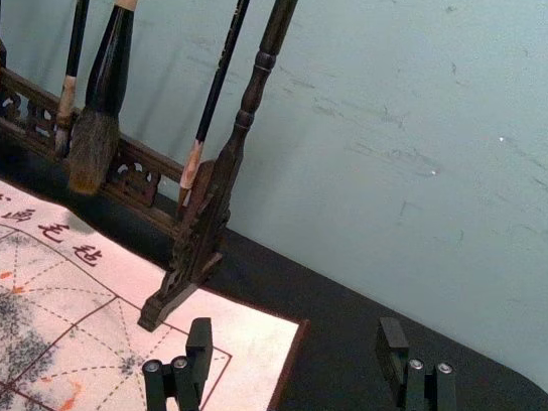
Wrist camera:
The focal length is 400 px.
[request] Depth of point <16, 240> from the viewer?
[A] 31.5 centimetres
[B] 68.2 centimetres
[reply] [A]
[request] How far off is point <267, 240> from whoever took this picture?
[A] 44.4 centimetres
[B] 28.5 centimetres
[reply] [A]
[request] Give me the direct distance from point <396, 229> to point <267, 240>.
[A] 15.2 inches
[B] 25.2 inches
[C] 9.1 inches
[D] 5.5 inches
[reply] [D]
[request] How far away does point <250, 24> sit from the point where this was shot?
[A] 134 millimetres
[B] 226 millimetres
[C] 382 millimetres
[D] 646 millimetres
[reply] [C]
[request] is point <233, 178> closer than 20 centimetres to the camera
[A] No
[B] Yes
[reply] [A]
